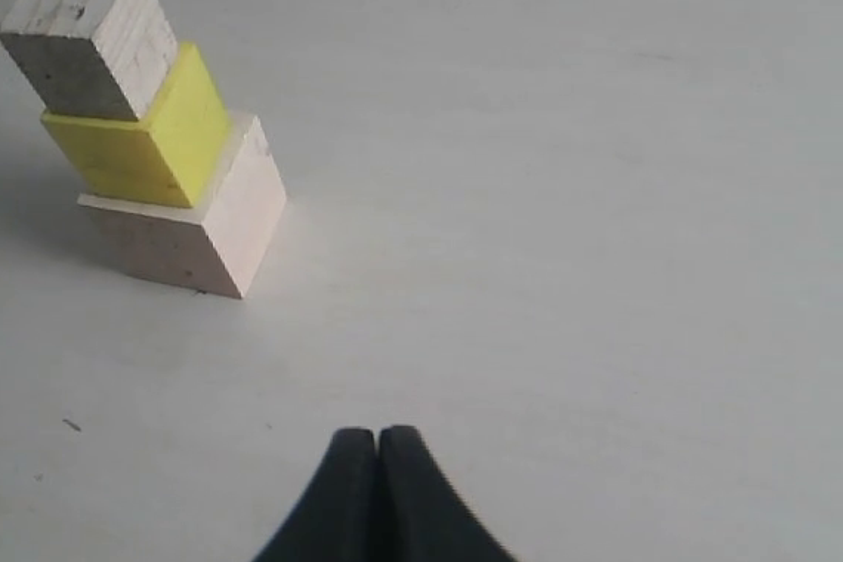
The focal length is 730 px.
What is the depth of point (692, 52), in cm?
50.6
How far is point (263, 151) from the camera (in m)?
0.442
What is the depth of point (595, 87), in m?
0.502
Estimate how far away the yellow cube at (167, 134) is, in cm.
38.8
